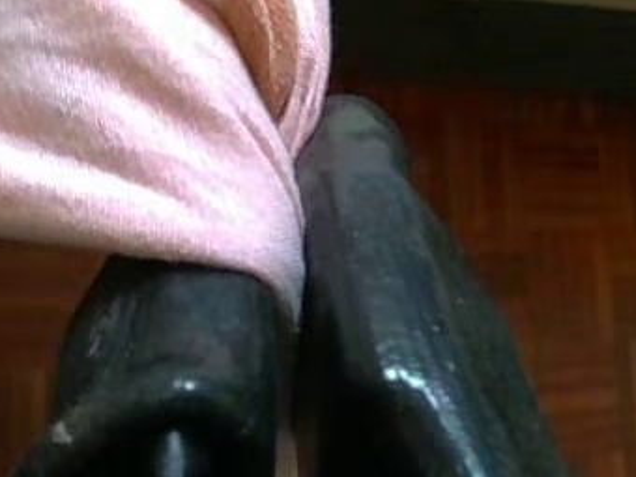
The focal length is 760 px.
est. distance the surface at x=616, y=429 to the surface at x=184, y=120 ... 37.4 inches.
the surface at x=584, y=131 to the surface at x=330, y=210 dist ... 36.3 inches.
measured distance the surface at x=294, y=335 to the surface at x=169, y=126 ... 0.8 inches.
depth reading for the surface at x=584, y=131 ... 36.3 inches.
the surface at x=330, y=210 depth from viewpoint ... 2.6 inches.
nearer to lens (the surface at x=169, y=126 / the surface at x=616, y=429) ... The surface at x=169, y=126.
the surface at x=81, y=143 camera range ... 2.4 inches.
